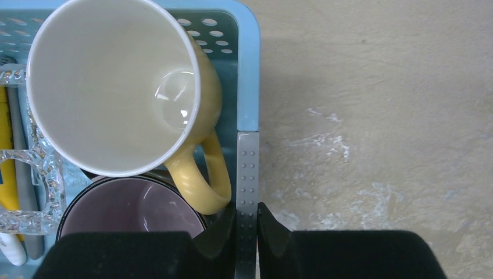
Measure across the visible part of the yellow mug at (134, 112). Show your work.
Real size: about 7.6 cm
Edges: (110, 176), (171, 15)
Size in pixels = sqrt((171 - 110)^2 + (176 - 15)^2) = 172 px
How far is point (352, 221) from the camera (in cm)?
20.7
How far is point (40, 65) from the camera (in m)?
0.119
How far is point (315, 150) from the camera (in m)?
0.207
